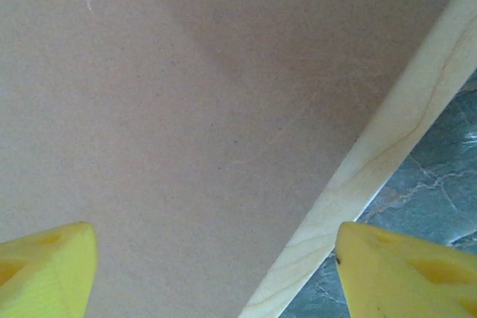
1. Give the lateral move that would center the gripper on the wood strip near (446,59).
right 2.4 inches
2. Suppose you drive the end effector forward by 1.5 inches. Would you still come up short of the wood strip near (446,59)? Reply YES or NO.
NO
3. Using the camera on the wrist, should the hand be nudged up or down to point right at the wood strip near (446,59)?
up
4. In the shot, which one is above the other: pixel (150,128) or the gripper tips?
pixel (150,128)
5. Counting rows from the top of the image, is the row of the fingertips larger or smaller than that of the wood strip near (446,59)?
larger
